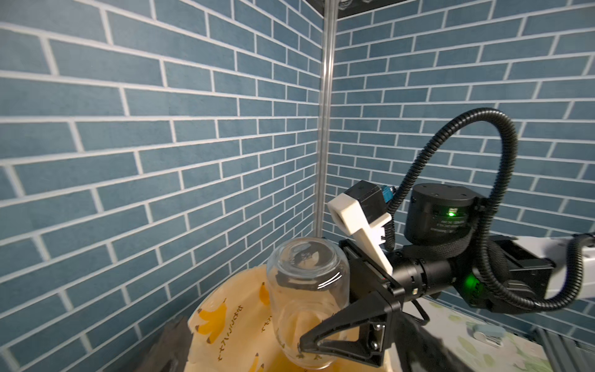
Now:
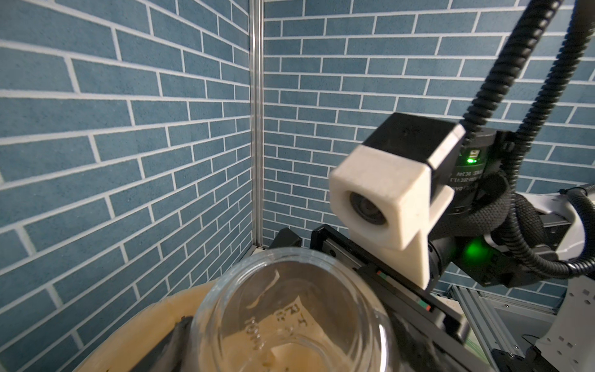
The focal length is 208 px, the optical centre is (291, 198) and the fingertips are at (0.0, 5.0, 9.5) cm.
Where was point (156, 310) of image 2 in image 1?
[247, 274]
